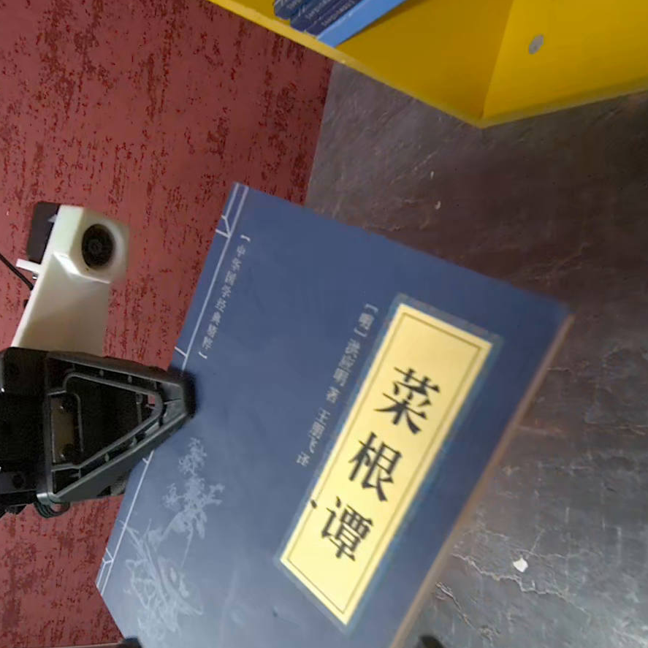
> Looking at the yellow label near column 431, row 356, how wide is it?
30mm.
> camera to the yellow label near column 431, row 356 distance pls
145mm.
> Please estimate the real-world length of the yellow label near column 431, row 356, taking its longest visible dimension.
91mm.
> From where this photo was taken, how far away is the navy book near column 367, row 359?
157mm.
